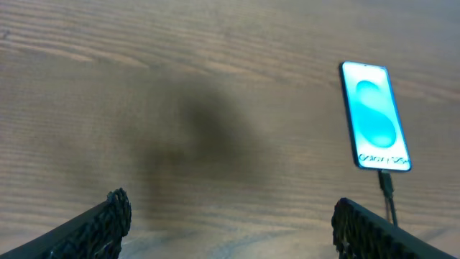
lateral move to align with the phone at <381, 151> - Right: 7 inches
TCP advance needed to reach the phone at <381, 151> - 7 inches
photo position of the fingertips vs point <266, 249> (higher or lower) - Higher
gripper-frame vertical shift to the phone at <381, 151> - Down: 3 inches
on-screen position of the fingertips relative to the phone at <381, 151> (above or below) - Below
